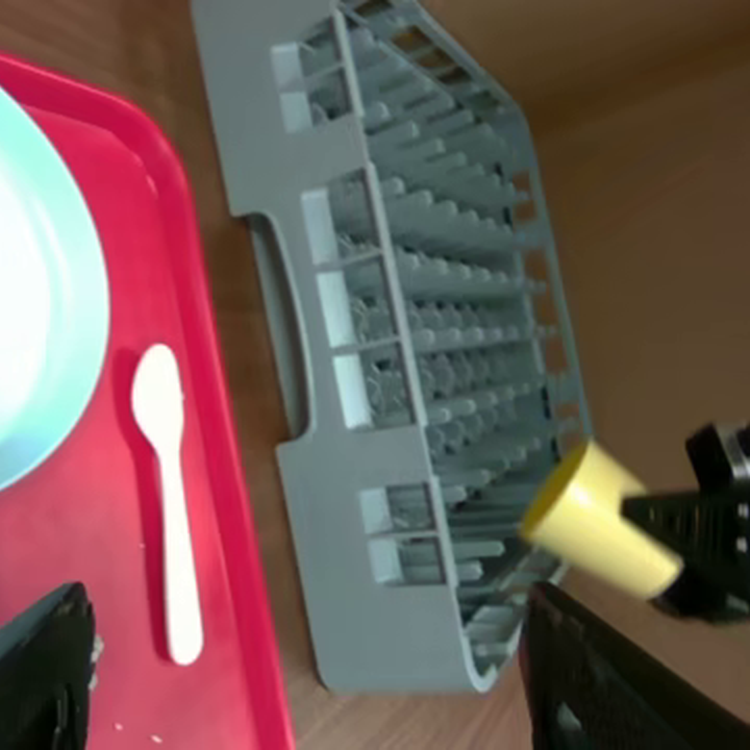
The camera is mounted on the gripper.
Measure how far the red serving tray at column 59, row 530 is from the gripper's fingertips. Round it. Say it as you would aloud.
nine inches
Measure how far the yellow cup is from the gripper's fingertips. Round it. Say it as you would aloud.
fourteen inches
